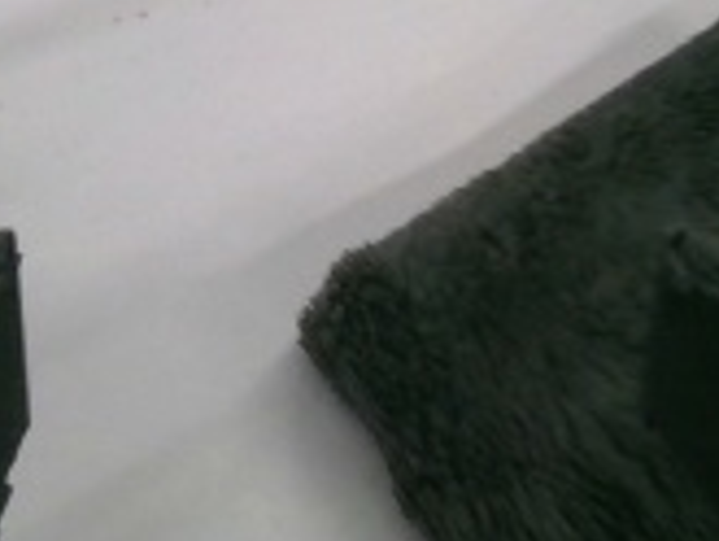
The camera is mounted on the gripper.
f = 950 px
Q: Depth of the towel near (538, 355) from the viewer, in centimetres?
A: Looks like 16.1 centimetres.
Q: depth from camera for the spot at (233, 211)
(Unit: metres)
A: Roughly 0.182 metres.
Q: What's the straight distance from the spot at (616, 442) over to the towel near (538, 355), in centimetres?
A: About 1.8 centimetres apart.
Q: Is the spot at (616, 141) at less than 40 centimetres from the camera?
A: yes
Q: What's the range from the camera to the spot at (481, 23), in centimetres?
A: 22.3 centimetres, roughly.
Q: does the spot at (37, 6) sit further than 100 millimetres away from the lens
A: yes
